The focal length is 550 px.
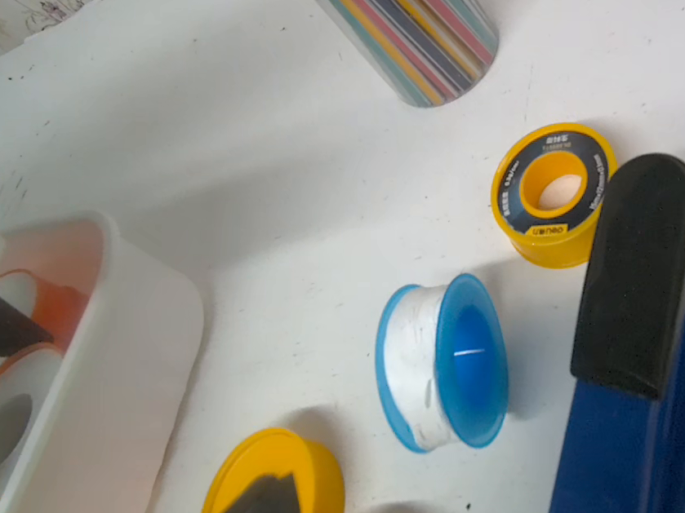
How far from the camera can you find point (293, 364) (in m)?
0.280

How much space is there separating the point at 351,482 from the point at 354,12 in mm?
186

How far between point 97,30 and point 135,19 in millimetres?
68

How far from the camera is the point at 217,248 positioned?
1.171 ft

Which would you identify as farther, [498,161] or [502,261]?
[498,161]

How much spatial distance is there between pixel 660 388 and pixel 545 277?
0.296 feet

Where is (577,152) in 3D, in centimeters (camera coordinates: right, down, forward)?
(9.3, -3.9, 20.3)

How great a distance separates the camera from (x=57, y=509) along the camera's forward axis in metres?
0.259

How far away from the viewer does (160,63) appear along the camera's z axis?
52.5 centimetres

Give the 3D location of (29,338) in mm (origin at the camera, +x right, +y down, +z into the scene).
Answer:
(-135, 32, 311)

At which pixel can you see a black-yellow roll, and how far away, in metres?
[554,195], 0.209 metres

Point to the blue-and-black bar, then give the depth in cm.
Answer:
[635, 429], 12.8 cm

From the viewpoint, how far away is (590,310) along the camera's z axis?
0.138 metres

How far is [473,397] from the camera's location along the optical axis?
183mm

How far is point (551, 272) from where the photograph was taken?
21.1cm

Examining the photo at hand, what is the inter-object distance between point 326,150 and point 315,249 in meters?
0.062

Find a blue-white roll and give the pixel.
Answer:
(439, 360)

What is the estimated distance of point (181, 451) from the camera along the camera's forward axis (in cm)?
30.3

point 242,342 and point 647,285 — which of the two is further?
point 242,342

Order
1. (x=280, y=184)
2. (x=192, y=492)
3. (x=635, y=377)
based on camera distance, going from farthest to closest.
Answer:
(x=280, y=184) → (x=192, y=492) → (x=635, y=377)
